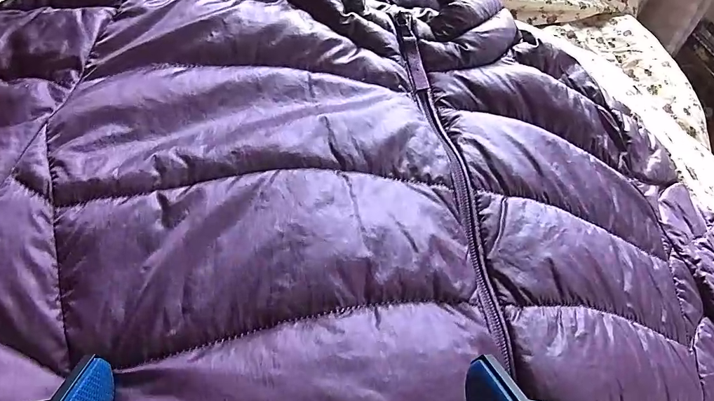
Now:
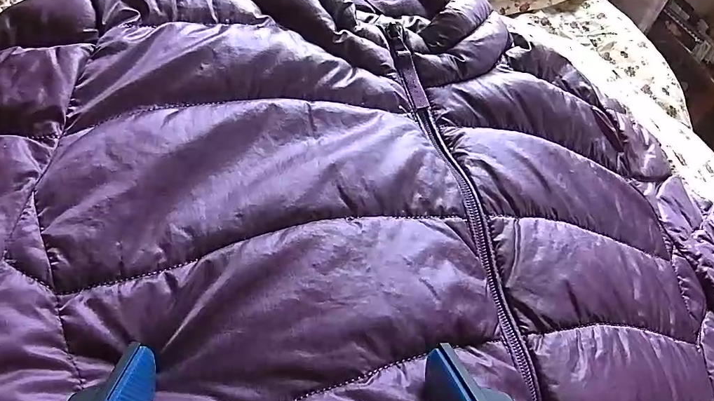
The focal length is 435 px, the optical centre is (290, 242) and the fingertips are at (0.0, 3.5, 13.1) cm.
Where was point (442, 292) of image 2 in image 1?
[421, 246]
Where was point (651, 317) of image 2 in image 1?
[640, 311]
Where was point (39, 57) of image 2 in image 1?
[66, 16]
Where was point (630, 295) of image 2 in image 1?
[619, 285]
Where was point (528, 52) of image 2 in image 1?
[535, 48]
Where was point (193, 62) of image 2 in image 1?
[204, 28]
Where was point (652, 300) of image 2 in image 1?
[643, 294]
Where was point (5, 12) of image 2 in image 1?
out of view
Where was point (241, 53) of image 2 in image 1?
[250, 25]
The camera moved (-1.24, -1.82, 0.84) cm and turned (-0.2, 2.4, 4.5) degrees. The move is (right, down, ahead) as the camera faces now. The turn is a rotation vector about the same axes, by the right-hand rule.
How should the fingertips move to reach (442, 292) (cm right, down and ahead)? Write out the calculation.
Same point in image 1: (421, 246)
Lens distortion: small
Corrected for the turn = (421, 246) rotated by (0.2, -2.4, -4.5) degrees = (401, 235)
Shift in y = 235 − 292 = -57 px
Pixels from centre = 235 − 242 = -7 px
Depth = (focal length × move down − pixels from centre × move ahead) / shift = (435 × (-1.82) − (-7) × 0.84) / (-57) = (-791.7 − (-5.88)) / (-57) = -785.82 / (-57) = 13.8 cm
Right of the camera ≈ 5.1 cm
Down from the camera ≈ 1.7 cm
Offset = (right, down, depth) − fingertips = (5.1, 1.7, 13.8) − (0.0, 3.5, 13.1) = (5.1, -1.8, 0.7) cm
Between the fingers? no
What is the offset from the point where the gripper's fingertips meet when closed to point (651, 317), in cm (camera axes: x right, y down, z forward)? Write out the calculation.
Same point in image 1: (640, 311)
Lens distortion: too large to triangulate
Depth ≈ 15.9 cm
Right of the camera ≈ 18.1 cm
Down from the camera ≈ 3.8 cm
Offset = (right, down, depth) − fingertips = (18.1, 3.8, 15.9) − (0.0, 3.5, 13.1) = (18.1, 0.3, 2.8) cm
Between the fingers? no
